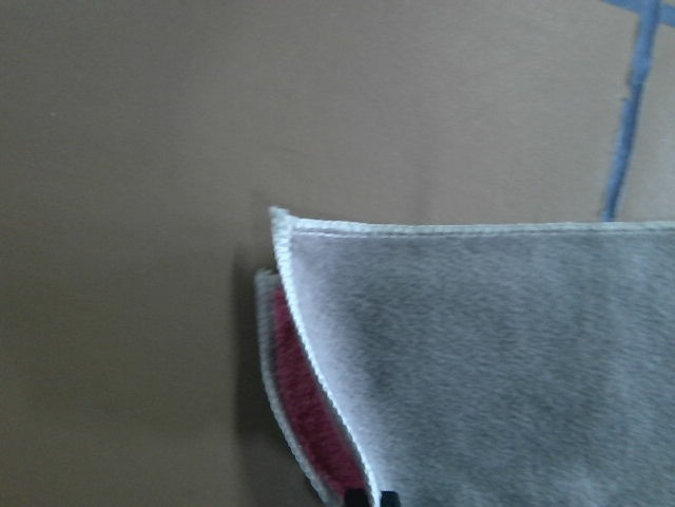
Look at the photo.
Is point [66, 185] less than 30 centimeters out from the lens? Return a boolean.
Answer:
True
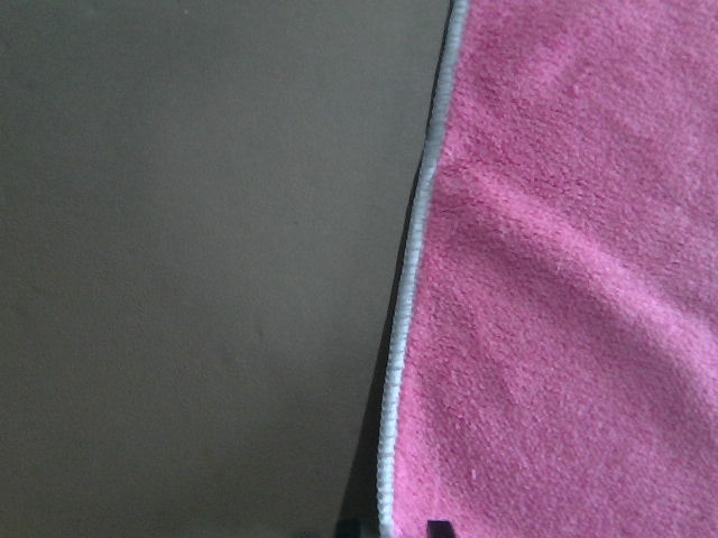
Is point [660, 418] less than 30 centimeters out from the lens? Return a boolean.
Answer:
True
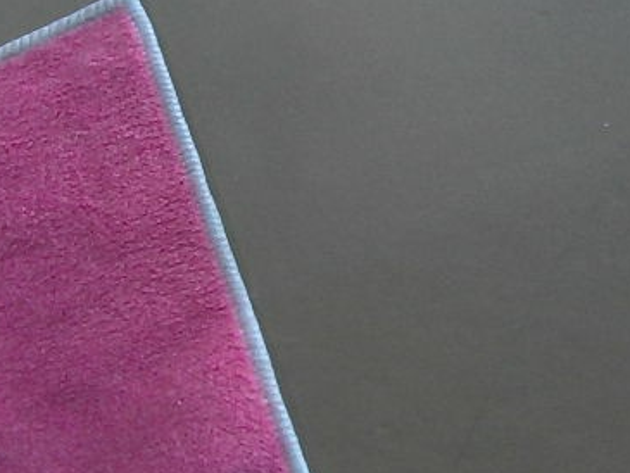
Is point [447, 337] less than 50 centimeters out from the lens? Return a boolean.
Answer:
True
